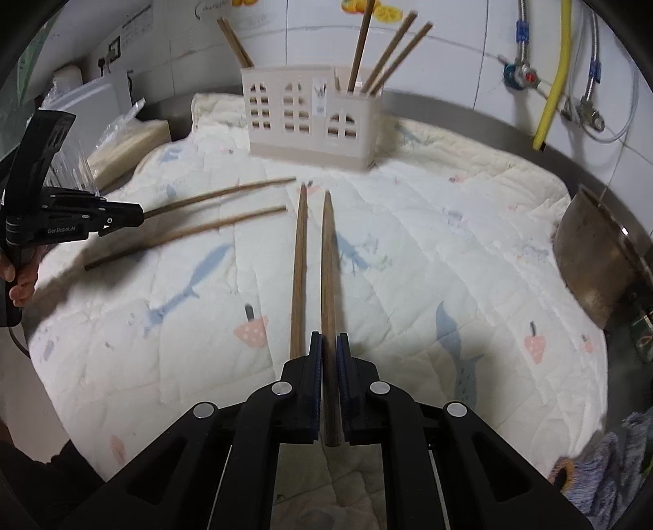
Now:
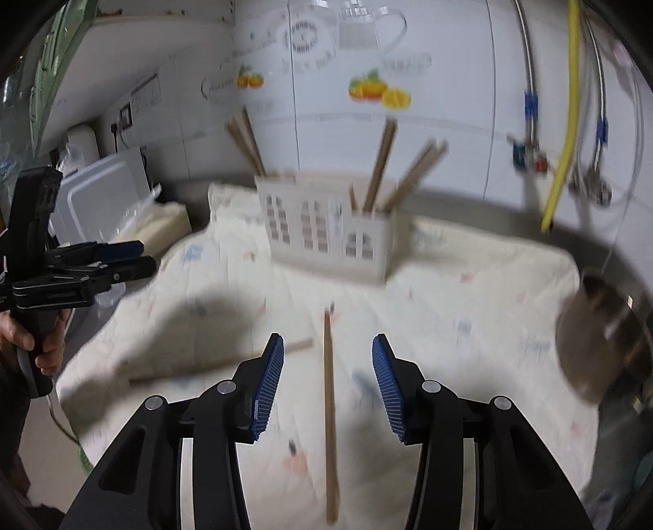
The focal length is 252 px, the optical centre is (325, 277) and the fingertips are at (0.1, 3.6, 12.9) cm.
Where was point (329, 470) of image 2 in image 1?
[294, 338]
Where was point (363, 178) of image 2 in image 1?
[348, 66]
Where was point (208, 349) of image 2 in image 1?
[171, 224]
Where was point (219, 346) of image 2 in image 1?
[184, 220]
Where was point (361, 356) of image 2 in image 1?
[340, 222]
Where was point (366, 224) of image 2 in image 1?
[350, 104]
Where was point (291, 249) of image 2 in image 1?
[271, 136]
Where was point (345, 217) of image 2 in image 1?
[329, 96]
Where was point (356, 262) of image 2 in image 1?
[338, 142]
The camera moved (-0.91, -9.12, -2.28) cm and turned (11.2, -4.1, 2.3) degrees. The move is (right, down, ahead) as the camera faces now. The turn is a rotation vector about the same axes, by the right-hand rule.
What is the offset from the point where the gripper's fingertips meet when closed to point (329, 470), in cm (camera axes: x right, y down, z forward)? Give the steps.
Match in image 1: (294, 338)
Lens distortion: too large to triangulate
Depth ~ 16.2 cm
Right of the camera ~ 0.3 cm
Down from the camera ~ 15.9 cm
Offset = (right, down, depth) - fingertips = (0.3, 15.9, 16.2) - (0.1, 3.6, 12.9) = (0.2, 12.3, 3.3) cm
Would closing now pinch that exact spot? no
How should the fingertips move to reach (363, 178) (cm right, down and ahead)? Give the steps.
Match in image 1: (348, 66)
Lens distortion: too large to triangulate
Depth ~ 32.1 cm
Right of the camera ~ 5.0 cm
Down from the camera ~ -13.4 cm
Offset = (right, down, depth) - fingertips = (5.0, -13.4, 32.1) - (0.1, 3.6, 12.9) = (4.9, -17.0, 19.2) cm
Would closing now pinch that exact spot? no
